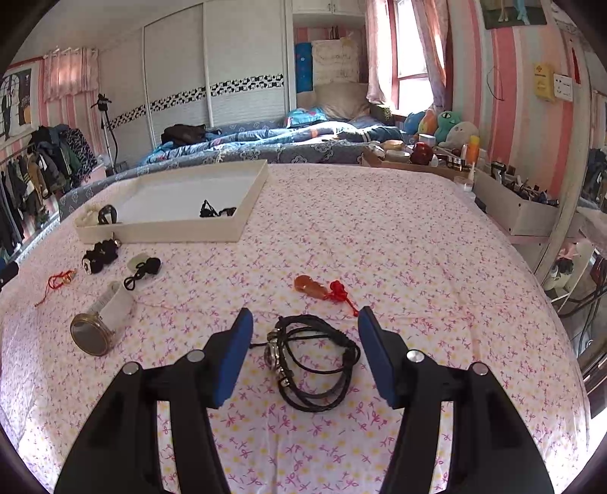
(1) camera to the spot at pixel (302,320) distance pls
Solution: Its depth is about 0.172 metres.
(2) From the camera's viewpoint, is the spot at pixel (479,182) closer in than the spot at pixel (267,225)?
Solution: nope
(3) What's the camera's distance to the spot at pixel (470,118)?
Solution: Estimated at 0.796 metres.
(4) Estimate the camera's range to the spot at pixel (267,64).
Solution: Estimated at 2.045 metres.
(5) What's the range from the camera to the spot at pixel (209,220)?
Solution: It's roughly 0.255 metres from the lens.
